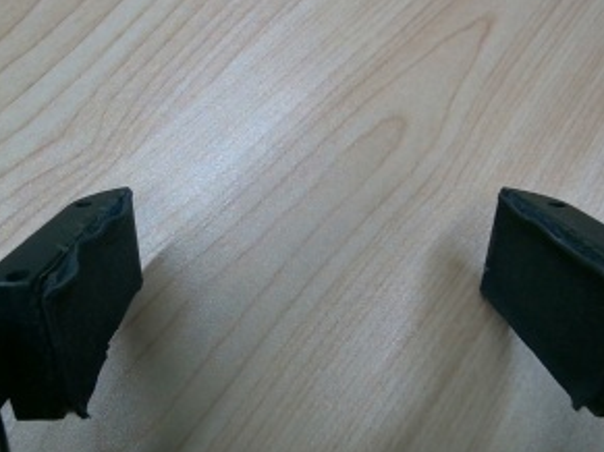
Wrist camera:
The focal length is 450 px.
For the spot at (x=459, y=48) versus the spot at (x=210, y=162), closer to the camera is the spot at (x=210, y=162).
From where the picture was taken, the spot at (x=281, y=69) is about 0.127 meters away.
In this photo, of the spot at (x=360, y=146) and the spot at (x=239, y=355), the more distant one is the spot at (x=360, y=146).
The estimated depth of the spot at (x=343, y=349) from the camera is 0.096 meters.
